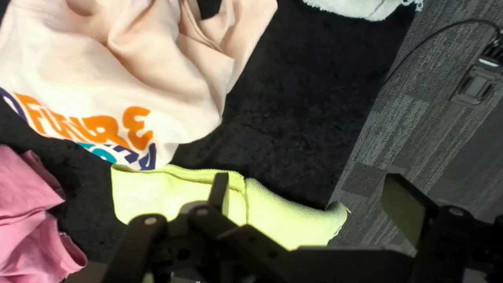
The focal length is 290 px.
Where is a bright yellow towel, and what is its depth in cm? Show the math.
Pixel: (156, 191)
Edges: (112, 186), (343, 223)
Size in the image = sqrt((343 - 112)**2 + (223 - 186)**2) = 234 px
Real size ~ 27.0 cm
Distance = focal length * real size / size in the image = 290 * 27.0 / 234 = 33.5 cm
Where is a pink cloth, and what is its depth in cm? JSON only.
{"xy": [41, 256], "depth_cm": 36.1}
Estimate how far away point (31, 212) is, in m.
0.307
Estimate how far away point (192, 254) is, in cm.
11.4
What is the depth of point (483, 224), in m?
0.114
